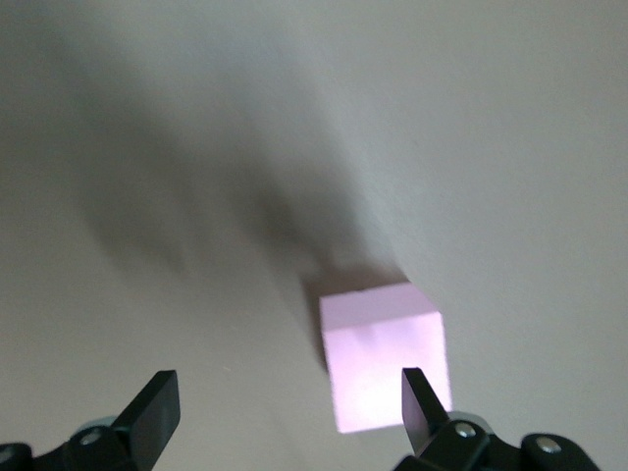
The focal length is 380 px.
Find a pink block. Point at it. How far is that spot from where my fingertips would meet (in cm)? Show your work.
Where the fingertips would meet: at (291, 375), depth: about 16.4 cm
Pink block: at (380, 331), depth: about 19.7 cm
Forward = object depth - fingertip depth = 19.7 - 16.4 = 3.3 cm
Right of the fingertips: about 4.4 cm
Down from the fingertips: about -1.1 cm
Total distance = sqrt(forward^2 + right^2 + down^2) = sqrt(3.3^2 + 4.4^2 + (-1.1)^2) = 5.6 cm
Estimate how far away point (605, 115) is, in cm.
24.0
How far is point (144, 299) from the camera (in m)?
0.247
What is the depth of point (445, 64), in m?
0.233
